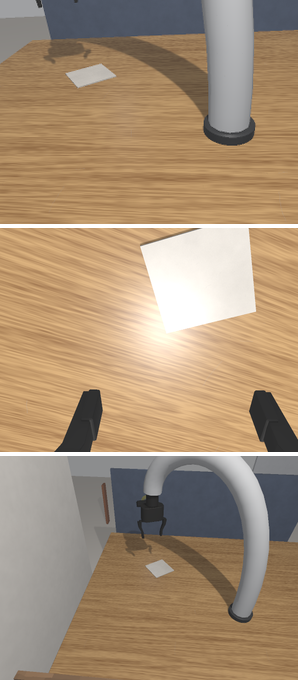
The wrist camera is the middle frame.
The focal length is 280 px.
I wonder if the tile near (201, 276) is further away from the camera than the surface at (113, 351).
Nope.
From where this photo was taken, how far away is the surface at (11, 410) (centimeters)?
41.2 cm.
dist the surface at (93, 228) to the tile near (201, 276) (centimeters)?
12.0 cm.
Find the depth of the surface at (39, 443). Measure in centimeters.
45.4 cm.
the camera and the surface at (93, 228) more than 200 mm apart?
Yep.
